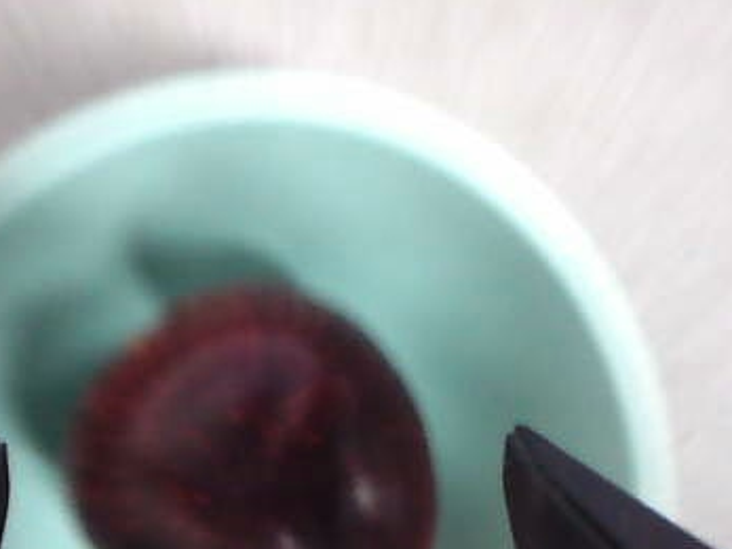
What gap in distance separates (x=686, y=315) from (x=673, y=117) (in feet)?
0.140

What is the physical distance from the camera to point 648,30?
0.703 feet

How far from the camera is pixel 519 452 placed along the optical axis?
0.119m

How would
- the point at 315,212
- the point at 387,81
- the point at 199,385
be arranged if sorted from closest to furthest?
the point at 199,385 < the point at 315,212 < the point at 387,81

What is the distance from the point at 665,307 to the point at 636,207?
22mm

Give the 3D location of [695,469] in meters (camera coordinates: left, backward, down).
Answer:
(-0.068, -0.213, 0.041)

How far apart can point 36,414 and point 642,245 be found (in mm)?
130

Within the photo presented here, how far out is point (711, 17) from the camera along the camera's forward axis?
21.7 cm

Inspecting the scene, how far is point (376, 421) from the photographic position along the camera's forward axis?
0.145 m

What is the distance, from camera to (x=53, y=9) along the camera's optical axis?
7.43 inches

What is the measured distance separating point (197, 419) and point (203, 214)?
0.057 metres

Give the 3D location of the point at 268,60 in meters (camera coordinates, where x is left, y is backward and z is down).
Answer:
(0.020, -0.198, -0.045)

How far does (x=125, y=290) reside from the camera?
0.184 m

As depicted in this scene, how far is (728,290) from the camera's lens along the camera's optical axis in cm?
21.6

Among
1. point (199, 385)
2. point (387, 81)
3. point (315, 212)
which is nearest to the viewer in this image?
point (199, 385)

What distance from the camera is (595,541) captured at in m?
0.098

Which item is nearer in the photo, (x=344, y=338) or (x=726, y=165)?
(x=344, y=338)

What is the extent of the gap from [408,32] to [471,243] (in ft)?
0.201

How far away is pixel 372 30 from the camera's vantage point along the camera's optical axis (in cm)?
20.2

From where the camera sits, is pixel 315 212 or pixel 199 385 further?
pixel 315 212

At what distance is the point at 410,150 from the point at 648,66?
8.3cm

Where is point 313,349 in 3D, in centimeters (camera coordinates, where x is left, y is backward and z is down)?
(0.8, -14.4, 1.1)

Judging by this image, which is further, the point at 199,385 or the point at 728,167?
the point at 728,167
